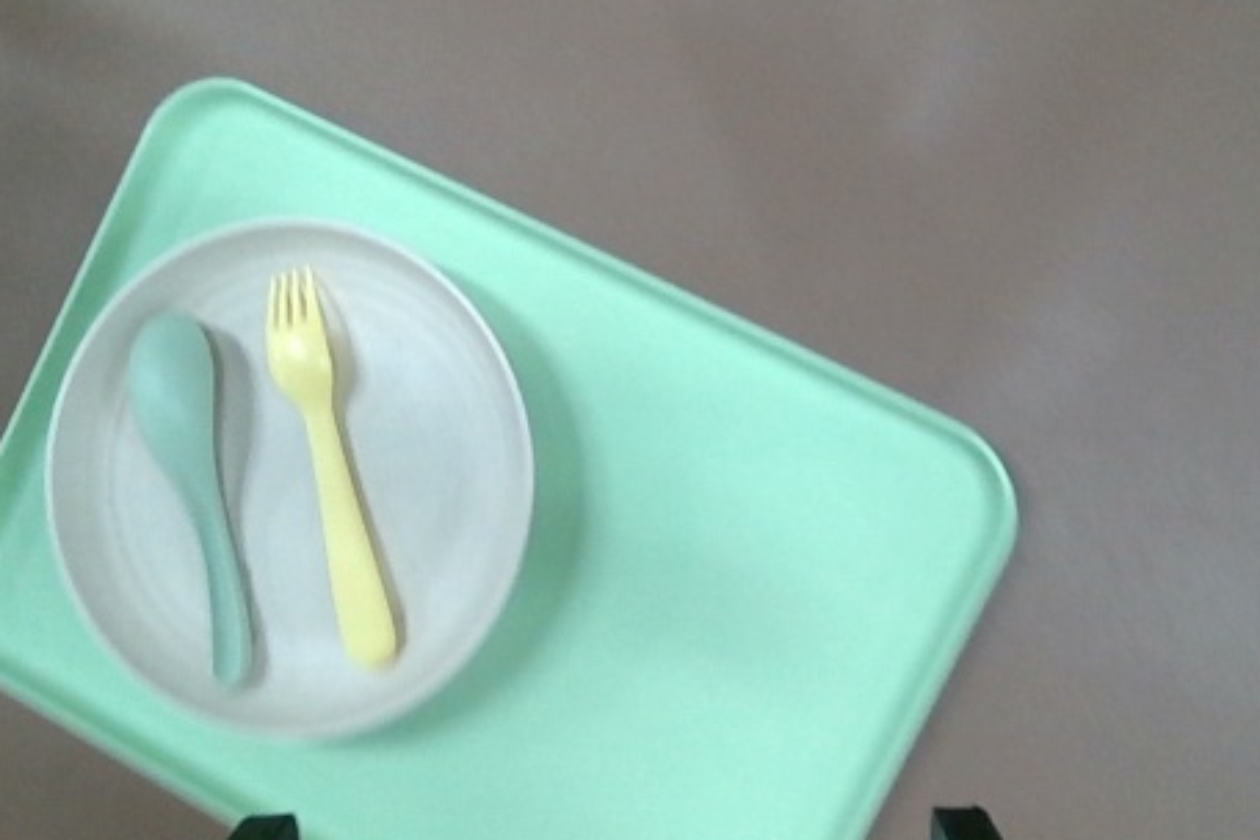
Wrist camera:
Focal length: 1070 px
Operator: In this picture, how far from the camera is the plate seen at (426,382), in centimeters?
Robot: Approx. 41.9 centimeters.
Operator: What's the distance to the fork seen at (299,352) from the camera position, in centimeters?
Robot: Approx. 40.6 centimeters.
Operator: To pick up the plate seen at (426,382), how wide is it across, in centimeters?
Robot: Approx. 19.0 centimeters.
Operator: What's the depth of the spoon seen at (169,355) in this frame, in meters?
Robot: Approx. 0.396 meters.
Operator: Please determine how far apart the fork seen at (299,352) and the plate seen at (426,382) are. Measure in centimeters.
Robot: Approx. 4.9 centimeters.
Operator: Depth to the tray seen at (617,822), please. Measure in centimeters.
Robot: Approx. 40.6 centimeters.
